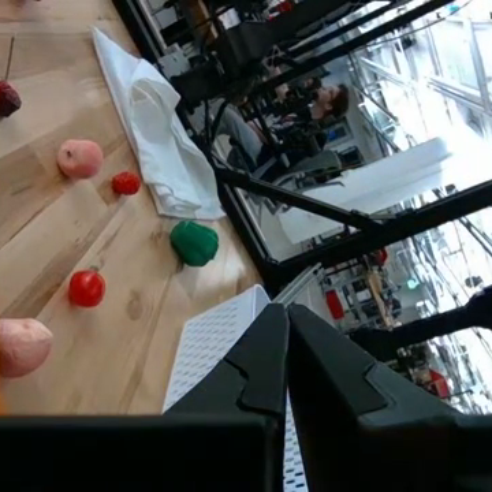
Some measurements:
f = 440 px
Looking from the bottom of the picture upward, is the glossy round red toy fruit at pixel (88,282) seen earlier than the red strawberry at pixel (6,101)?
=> yes
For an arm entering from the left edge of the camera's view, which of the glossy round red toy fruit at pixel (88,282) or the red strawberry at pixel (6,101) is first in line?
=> the red strawberry
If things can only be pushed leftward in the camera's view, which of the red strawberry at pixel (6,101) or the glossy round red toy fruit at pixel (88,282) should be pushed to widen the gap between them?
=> the red strawberry
